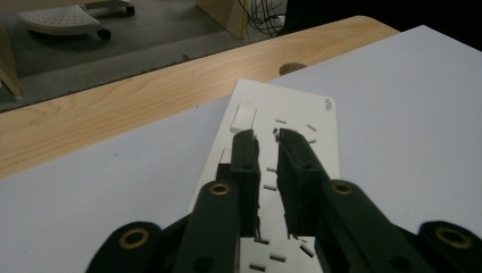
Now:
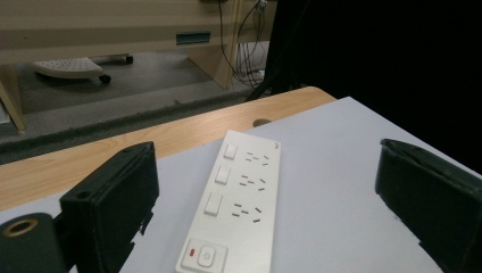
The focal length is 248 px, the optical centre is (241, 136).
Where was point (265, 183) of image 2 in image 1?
hidden
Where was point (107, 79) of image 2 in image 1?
[106, 34]
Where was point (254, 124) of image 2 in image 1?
[280, 71]
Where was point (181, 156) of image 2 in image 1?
[159, 127]
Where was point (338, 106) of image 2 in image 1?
[406, 39]
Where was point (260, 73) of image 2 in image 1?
[280, 19]
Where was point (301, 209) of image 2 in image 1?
hidden
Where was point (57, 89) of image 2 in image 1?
[53, 48]
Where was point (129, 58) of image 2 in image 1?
[129, 9]
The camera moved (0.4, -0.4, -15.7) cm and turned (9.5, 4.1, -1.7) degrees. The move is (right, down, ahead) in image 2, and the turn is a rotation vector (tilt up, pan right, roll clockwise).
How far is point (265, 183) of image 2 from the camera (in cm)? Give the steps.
Match in image 1: hidden, so can't triangulate
Depth by eye ≈ 30.7 cm
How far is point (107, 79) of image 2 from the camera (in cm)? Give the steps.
Match in image 1: (106, 34)
Lens distortion: small
With the camera's turn undone = (106, 34) rotated by (-9.5, -4.1, 1.7) degrees = (93, 72)
Disparity in x = 93 - 107 = -14 px
Pixels from centre = 93 - 241 = -148 px
Depth = (focal length × move right - pixels from centre × move ahead) / disparity = (248 × 0.4 - (-148) × (-15.7)) / (-14) = (99.2 - 2323.6) / (-14) = -2224.4 / (-14) = 158.9 cm
